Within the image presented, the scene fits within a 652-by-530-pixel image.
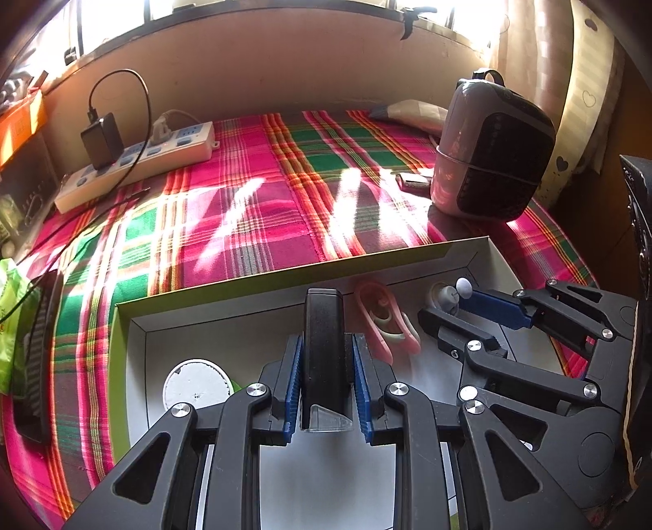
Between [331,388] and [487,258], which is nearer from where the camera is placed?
[331,388]

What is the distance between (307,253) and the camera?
0.17 metres

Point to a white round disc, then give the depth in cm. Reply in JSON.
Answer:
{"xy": [197, 385], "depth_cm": 8.7}

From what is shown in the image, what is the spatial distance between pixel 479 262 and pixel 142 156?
0.36m

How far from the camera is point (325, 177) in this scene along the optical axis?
0.23 metres

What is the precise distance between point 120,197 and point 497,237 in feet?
1.34

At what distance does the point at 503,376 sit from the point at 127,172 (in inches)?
14.33

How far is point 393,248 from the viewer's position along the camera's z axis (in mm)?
181

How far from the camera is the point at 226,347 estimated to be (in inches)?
5.05

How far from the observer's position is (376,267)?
13.8 centimetres

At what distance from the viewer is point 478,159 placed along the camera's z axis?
0.15 meters

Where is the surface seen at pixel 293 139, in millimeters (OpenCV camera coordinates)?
(-41, -172, 279)

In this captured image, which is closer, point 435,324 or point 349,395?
point 349,395

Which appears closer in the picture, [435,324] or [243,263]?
[435,324]

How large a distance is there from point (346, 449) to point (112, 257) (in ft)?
0.74

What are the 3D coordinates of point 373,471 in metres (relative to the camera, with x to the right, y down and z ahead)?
(0.024, 0.098, 0.097)

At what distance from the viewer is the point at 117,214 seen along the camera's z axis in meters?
0.19

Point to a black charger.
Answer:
(102, 141)

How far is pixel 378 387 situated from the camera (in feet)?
0.26
